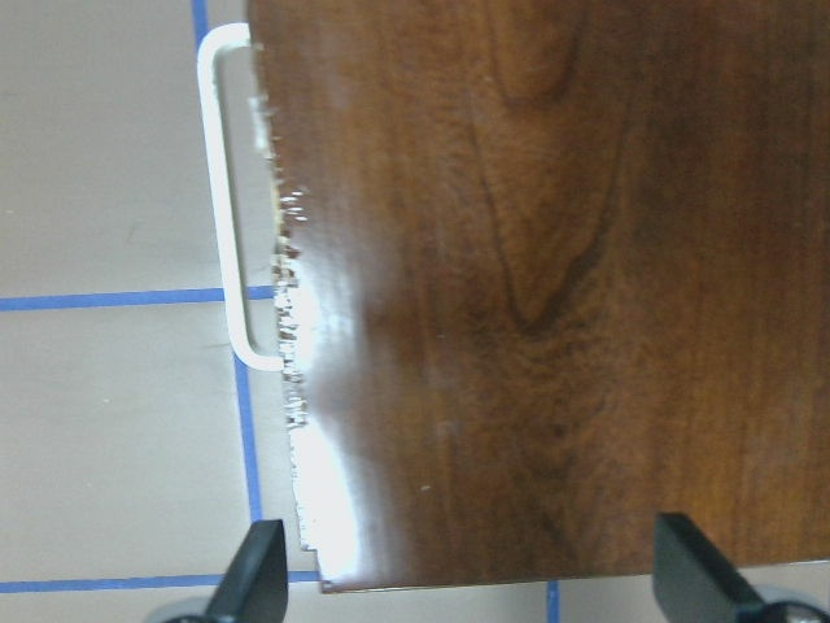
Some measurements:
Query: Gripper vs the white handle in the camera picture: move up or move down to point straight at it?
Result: up
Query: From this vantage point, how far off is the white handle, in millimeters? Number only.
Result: 283
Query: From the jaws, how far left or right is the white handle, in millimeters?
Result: left 103
